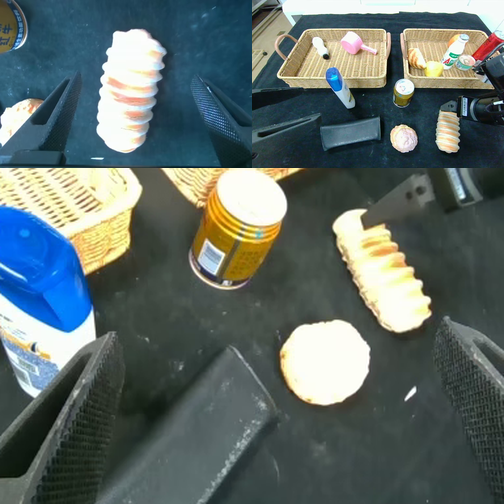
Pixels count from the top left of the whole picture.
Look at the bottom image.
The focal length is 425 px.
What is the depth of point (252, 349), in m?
0.384
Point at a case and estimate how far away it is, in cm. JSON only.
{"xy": [180, 461], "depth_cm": 28.9}
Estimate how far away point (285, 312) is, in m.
0.414
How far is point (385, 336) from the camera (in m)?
0.445
